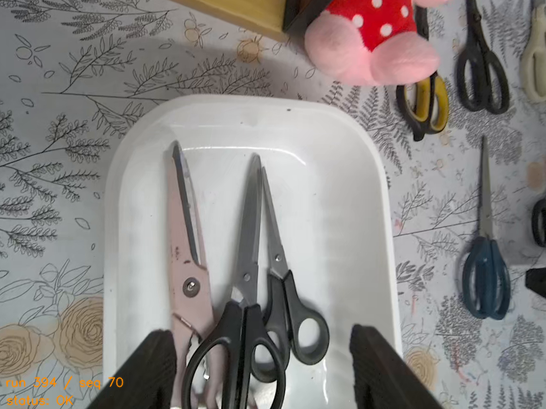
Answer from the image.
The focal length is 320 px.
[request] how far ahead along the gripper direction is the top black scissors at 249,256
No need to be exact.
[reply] 4 inches
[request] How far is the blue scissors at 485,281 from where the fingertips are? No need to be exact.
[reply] 13 inches
